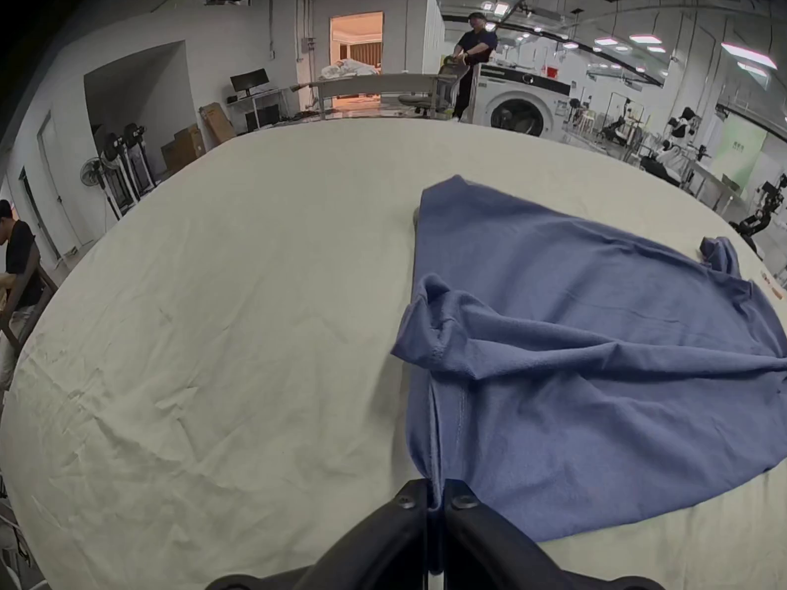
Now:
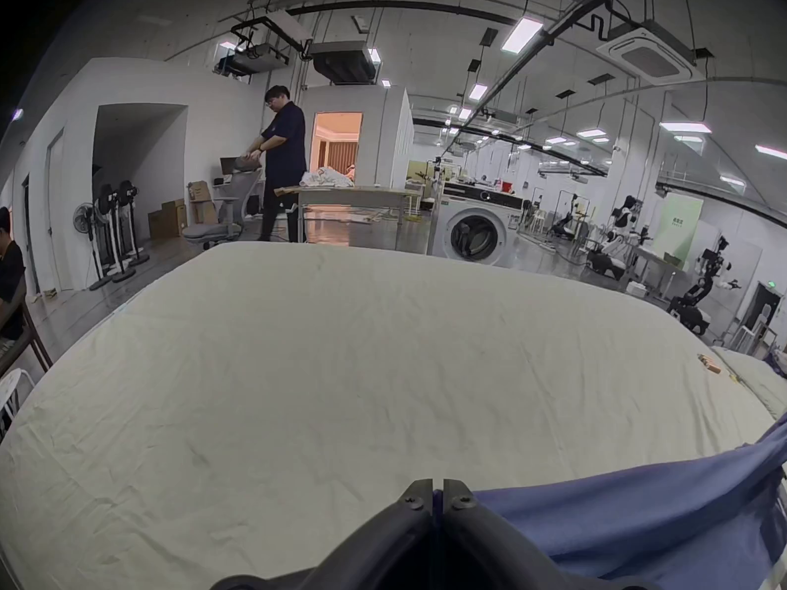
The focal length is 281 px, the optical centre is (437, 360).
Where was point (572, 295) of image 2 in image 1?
[627, 174]
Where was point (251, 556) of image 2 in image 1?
[198, 416]
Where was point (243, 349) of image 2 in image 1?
[239, 206]
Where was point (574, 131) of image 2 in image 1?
[626, 36]
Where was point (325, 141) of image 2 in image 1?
[345, 45]
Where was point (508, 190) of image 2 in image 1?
[554, 75]
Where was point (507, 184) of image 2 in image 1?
[552, 70]
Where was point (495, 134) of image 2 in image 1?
[537, 31]
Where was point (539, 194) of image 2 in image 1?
[589, 95]
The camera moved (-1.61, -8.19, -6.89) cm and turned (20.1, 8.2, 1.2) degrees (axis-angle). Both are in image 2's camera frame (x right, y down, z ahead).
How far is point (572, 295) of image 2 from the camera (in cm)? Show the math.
Match in image 1: (627, 174)
Lens distortion: too large to triangulate
Estimated depth ≈ 84.9 cm
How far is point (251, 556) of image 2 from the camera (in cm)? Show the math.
Match in image 1: (198, 416)
Lens distortion: too large to triangulate
Estimated depth ≈ 16.1 cm
